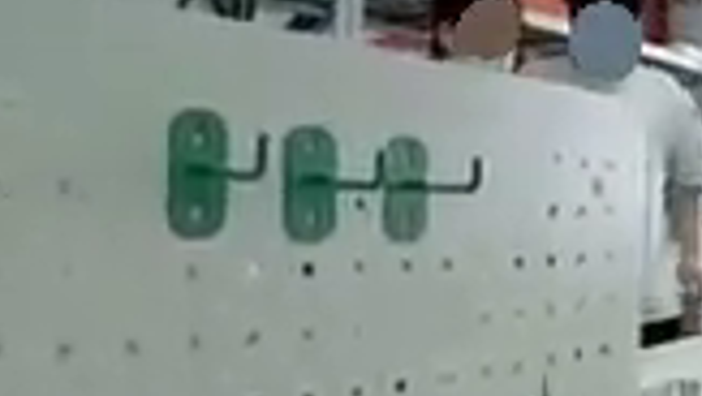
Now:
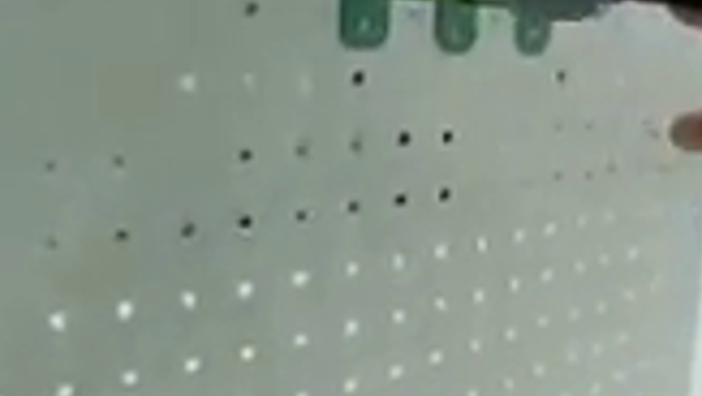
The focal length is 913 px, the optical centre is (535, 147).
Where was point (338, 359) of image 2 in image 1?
out of view
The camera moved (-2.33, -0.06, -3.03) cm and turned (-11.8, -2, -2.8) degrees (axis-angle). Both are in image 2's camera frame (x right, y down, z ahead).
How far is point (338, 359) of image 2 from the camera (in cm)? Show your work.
In image 1: out of view, so can't triangulate
Depth ≈ 36.6 cm
